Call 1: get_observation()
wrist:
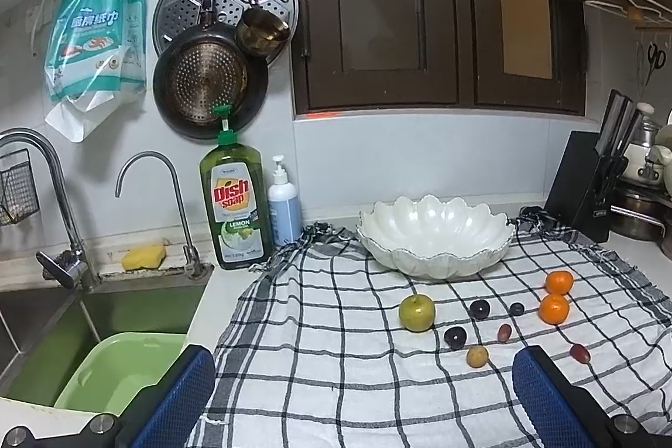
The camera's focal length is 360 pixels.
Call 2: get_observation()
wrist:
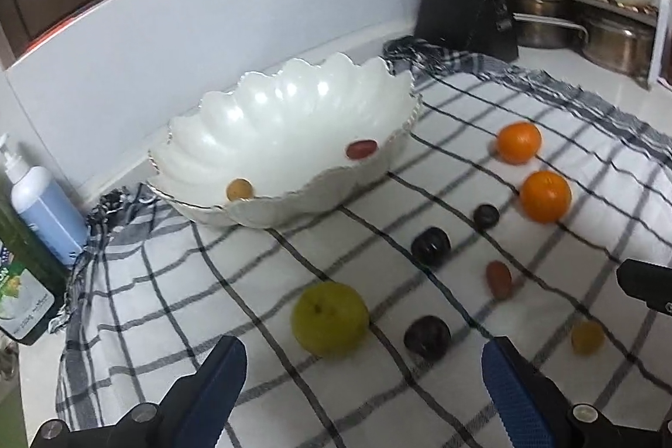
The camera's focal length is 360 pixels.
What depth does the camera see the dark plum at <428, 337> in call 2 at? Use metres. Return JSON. {"result_m": 0.207}
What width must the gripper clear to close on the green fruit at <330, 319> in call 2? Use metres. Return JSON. {"result_m": 0.047}
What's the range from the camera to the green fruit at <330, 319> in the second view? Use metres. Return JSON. {"result_m": 0.204}
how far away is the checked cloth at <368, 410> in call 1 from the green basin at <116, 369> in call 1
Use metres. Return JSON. {"result_m": 0.602}
